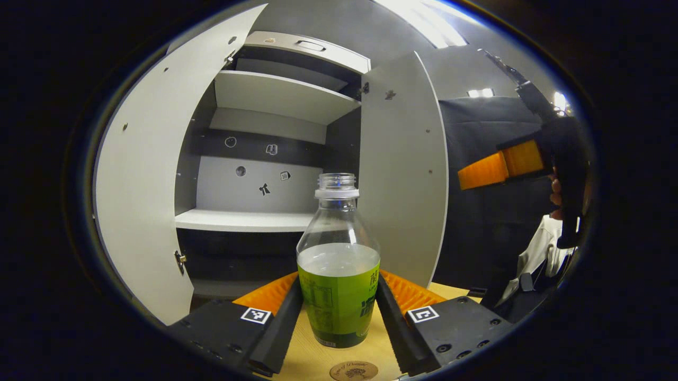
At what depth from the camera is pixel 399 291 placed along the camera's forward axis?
9.1cm

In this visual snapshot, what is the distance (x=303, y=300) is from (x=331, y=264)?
0.188 ft

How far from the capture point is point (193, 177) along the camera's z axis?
18.3cm

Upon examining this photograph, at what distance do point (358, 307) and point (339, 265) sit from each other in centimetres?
4.4

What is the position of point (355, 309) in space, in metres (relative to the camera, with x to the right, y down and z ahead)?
(0.012, 0.090, 0.090)

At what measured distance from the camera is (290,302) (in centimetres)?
8.1

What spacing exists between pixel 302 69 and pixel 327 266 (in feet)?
1.16

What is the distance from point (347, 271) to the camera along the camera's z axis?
89mm

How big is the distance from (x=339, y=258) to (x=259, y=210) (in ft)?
0.65

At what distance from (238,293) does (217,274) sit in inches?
2.00

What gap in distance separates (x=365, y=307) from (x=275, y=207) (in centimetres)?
21.3

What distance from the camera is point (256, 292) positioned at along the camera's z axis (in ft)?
0.29

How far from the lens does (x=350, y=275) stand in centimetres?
8.8

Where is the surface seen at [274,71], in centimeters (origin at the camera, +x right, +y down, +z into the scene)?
(-12.3, -26.9, 22.9)

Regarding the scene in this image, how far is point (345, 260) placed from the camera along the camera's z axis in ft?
0.30

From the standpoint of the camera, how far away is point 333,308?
3.45 inches

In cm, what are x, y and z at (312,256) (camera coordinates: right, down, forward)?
(-1.6, 4.3, 9.5)

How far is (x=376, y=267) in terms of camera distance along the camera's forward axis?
0.325 feet
